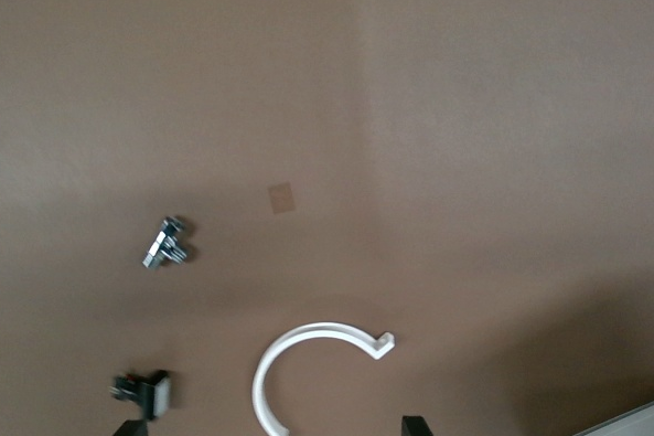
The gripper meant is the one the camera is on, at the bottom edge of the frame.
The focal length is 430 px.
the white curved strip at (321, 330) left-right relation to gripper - Right
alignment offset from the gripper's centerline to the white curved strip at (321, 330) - 2.8cm right and 3.8cm down
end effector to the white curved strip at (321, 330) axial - 30.6cm
